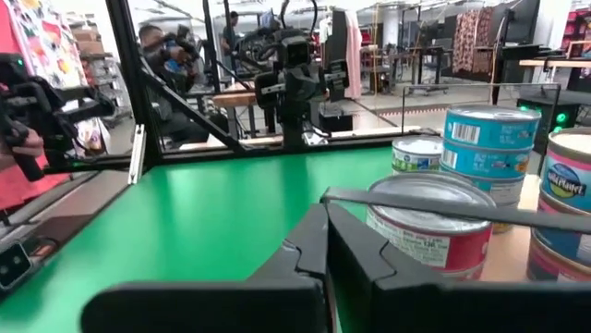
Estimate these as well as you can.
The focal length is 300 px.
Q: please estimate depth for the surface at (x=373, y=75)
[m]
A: 5.183
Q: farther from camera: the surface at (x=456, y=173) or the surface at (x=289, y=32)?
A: surface at (x=289, y=32)
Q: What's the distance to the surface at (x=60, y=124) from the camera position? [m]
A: 0.709
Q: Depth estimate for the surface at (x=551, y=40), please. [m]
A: 3.256
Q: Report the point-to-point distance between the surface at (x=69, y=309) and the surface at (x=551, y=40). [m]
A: 4.502
